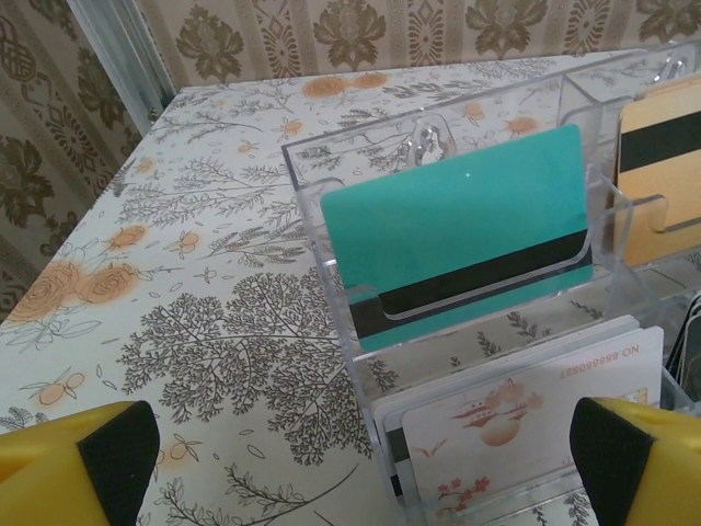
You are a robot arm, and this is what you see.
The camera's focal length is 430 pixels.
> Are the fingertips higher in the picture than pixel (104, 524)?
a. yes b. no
a
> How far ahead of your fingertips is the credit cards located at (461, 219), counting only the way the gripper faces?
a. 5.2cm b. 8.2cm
a
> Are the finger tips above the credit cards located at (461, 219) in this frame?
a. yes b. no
b
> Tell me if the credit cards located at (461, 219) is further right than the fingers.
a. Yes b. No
a
